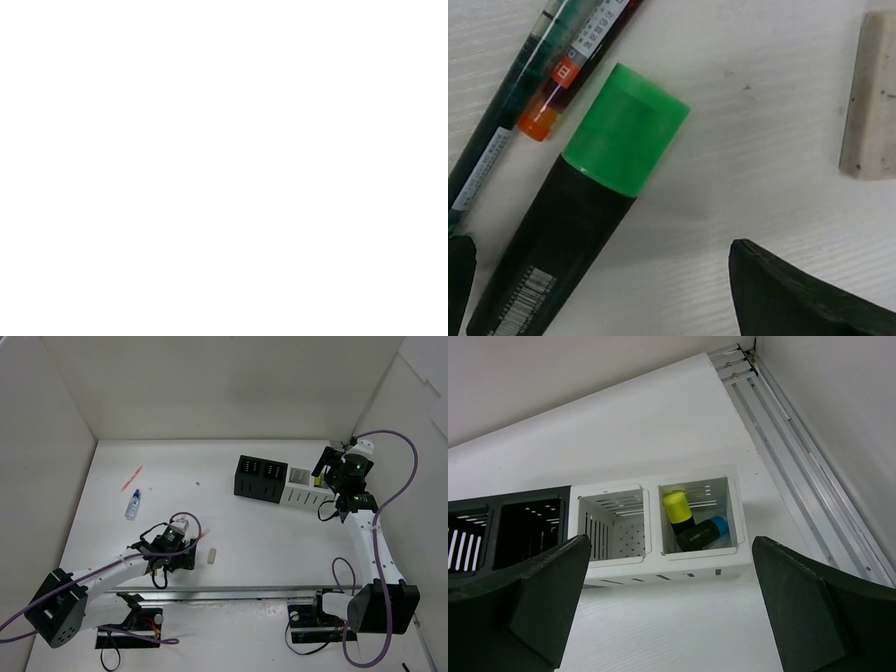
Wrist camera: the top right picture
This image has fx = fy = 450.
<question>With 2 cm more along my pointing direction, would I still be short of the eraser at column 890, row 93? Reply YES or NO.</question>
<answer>YES</answer>
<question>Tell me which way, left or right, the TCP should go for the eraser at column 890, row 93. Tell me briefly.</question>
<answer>Right!</answer>
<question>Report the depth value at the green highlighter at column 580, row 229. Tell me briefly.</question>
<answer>It's roughly 13.8 cm from the lens.</answer>
